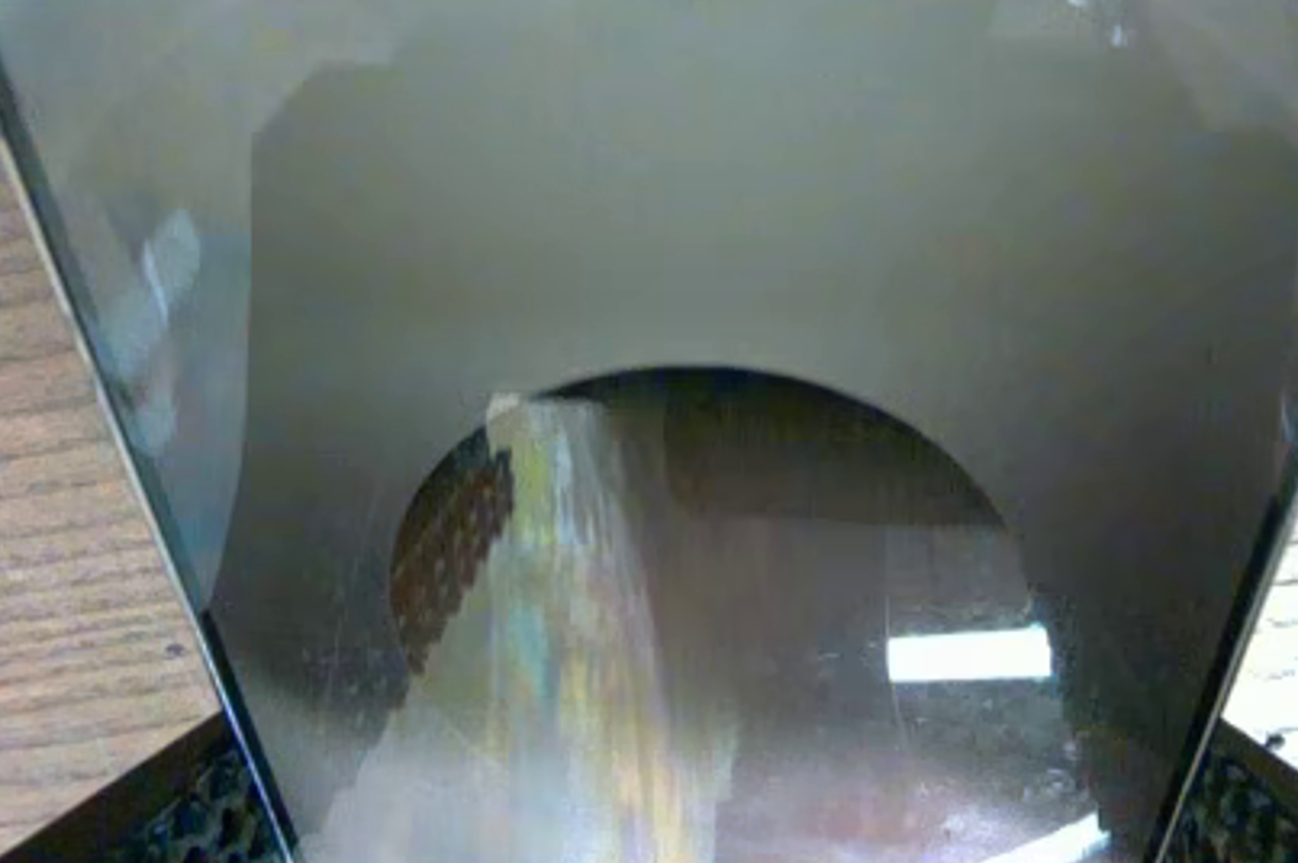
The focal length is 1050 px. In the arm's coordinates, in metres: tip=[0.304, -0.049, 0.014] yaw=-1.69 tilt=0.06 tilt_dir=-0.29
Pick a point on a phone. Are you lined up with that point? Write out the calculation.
Phone: at (710, 220)
Spot straight below the gripper: (712, 611)
Offset right in the image ≈ 0.000 m
Offset up in the image ≈ 0.053 m
Image right, in the arm's axes = (cos(yaw), sin(yaw)) = (cos(-1.69), sin(-1.69)) = (-0.119, -0.993)
Image up, in the arm's axes = (-sin(yaw), cos(yaw)) = (0.993, -0.119)
Move = offset right × image right + offset up × image up = 0.000 × (-0.119, -0.993) + 0.053 × (0.993, -0.119) = (0.053, -0.006) m
New position = tip + move = (0.304, -0.049) + (0.053, -0.006) = (0.357, -0.055) m
Length of the move = √(0.053² + (-0.006)²) = 0.053 m
Lined up (within 0.02 m)? 0.053 ≥ 0.02, so no
